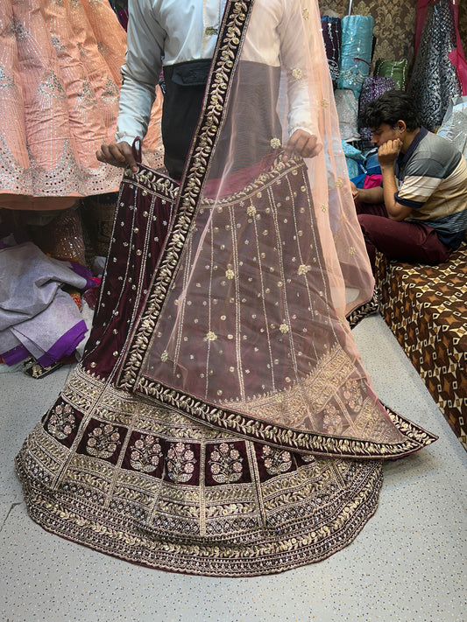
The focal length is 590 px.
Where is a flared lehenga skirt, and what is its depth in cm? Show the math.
Position in the image: (177, 456)
Opposite edges: (79, 365), (300, 564)
Apparent span = √((300 − 79)² + (564 − 365)²) = 297 px
Physical span ≈ 75.0 cm
Depth = focal length × physical span / apparent span = 590 × 75.0 / 297 = 149.0 cm
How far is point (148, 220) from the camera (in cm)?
148.3
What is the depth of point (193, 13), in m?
1.32
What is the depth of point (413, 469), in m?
1.61
